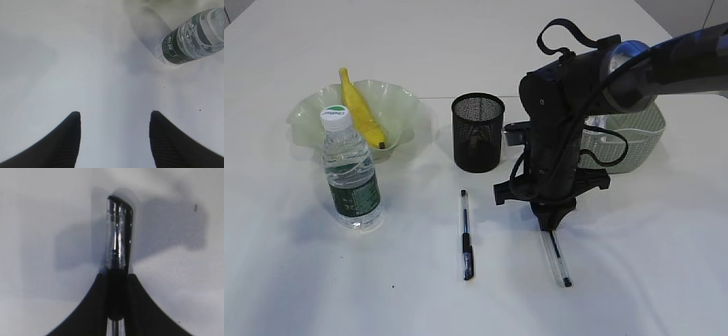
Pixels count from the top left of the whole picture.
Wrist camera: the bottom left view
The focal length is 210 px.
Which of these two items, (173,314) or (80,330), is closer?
(80,330)

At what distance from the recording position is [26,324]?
129mm

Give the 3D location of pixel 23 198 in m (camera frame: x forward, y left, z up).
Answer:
(0.104, 0.043, 0.026)

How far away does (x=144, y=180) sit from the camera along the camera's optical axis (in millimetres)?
104

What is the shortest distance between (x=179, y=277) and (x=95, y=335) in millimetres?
74

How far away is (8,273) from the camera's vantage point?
0.117 m

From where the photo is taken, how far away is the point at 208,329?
140 mm

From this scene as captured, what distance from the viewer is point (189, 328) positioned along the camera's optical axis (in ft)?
0.455

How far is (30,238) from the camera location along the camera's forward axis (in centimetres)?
11.1

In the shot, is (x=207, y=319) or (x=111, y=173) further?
(x=207, y=319)

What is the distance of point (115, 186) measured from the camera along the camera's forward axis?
104mm

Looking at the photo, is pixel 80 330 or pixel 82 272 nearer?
pixel 80 330

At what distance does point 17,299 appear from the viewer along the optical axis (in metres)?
0.123

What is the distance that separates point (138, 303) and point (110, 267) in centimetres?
3.2

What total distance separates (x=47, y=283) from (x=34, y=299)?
0.040ft

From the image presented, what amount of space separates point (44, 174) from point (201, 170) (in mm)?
78

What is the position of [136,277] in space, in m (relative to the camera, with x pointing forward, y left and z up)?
(0.112, -0.013, -0.014)
